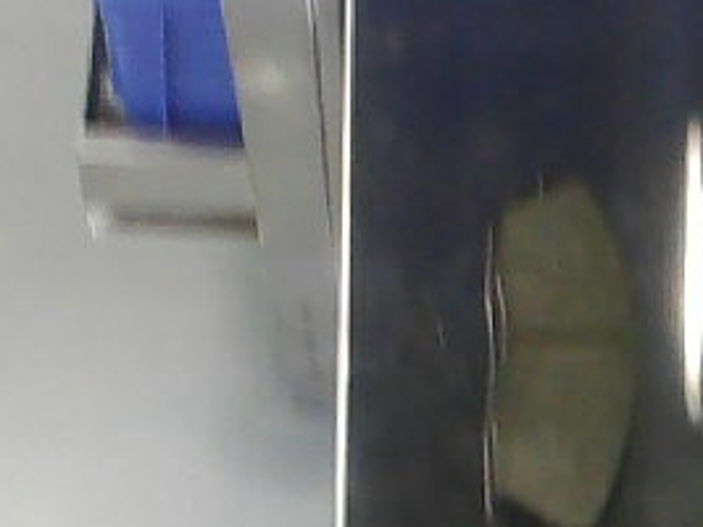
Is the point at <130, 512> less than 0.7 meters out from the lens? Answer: no
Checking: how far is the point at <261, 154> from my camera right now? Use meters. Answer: 0.747 meters
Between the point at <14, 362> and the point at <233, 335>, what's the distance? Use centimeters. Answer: 20.2 centimeters
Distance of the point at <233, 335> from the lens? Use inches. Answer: 46.7 inches
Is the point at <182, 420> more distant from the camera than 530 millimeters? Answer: yes
